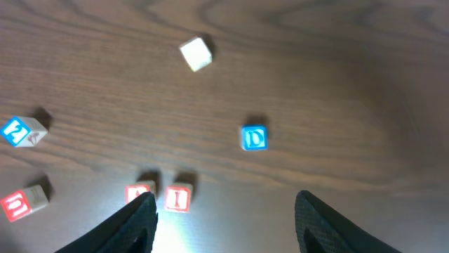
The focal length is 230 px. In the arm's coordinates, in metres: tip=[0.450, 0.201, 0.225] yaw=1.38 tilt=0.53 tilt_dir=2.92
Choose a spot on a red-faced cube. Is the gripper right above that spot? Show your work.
Red-faced cube: pixel (178, 193)
Going straight down, the gripper lands at: (220, 166)
Error right in the image ≈ -0.054 m
Error up in the image ≈ -0.033 m
Image right, in the arm's axes = (cos(yaw), sin(yaw)) = (cos(1.38), sin(1.38)) = (0.190, 0.982)
Image up, in the arm's axes = (-sin(yaw), cos(yaw)) = (-0.982, 0.190)
Move = error right · image right + error up · image up = -0.054 · (0.190, 0.982) + (-0.033) · (-0.982, 0.190) = (0.022, -0.059) m
Target = tip + move = (0.450, 0.201) + (0.022, -0.059) = (0.472, 0.142) m
Distance to move = √(0.022² + (-0.059)²) = 0.063 m
Lined up (within 0.02 m)? 0.063 ≥ 0.02, so no
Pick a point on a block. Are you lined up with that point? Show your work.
Block: pixel (27, 200)
Going straight down, the gripper lands at: (220, 166)
Error right in the image ≈ -0.248 m
Error up in the image ≈ -0.042 m
Image right, in the arm's axes = (cos(yaw), sin(yaw)) = (cos(1.38), sin(1.38)) = (0.190, 0.982)
Image up, in the arm's axes = (-sin(yaw), cos(yaw)) = (-0.982, 0.190)
Move = error right · image right + error up · image up = -0.248 · (0.190, 0.982) + (-0.042) · (-0.982, 0.190) = (-0.006, -0.252) m
Target = tip + move = (0.450, 0.201) + (-0.006, -0.252) = (0.444, -0.051) m
Distance to move = √((-0.006)² + (-0.252)²) = 0.252 m
Lined up (within 0.02 m)? 0.252 ≥ 0.02, so no
